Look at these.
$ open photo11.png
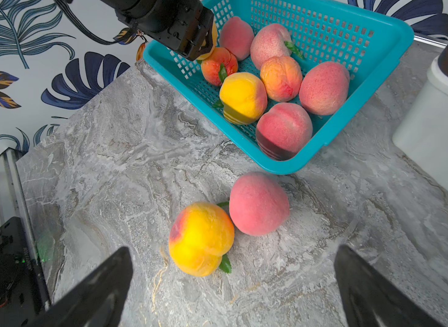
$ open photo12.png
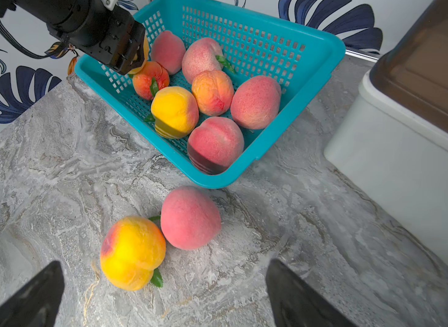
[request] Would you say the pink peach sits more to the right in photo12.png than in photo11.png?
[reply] no
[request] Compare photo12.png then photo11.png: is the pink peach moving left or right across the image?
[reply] right
